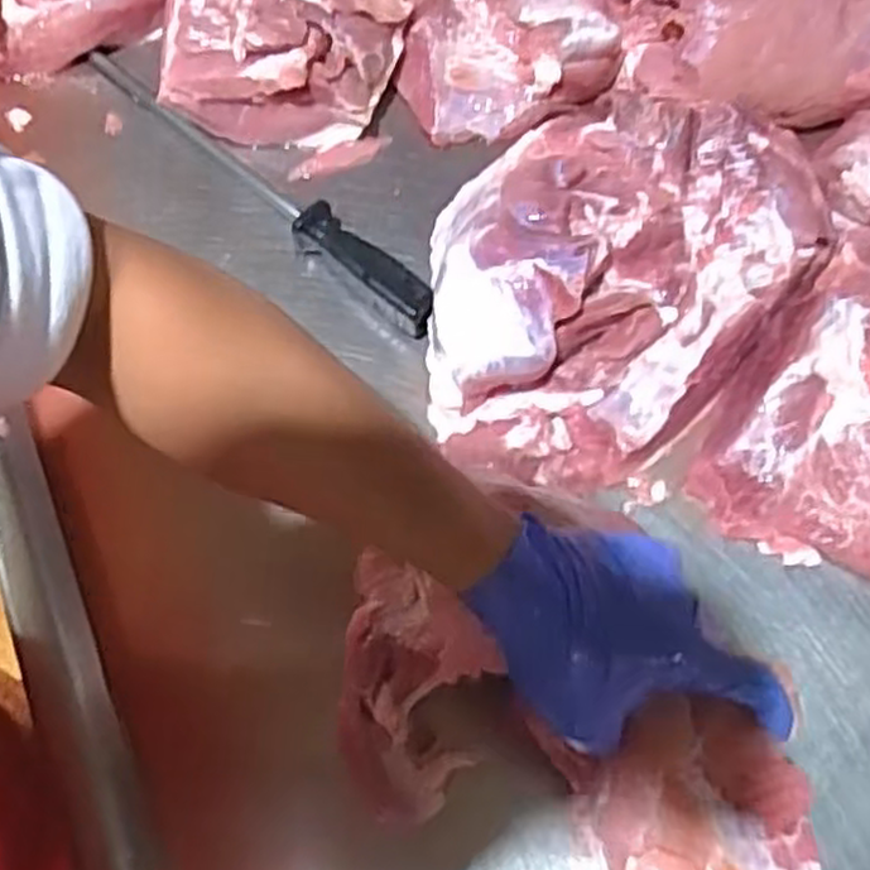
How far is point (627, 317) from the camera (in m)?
0.559
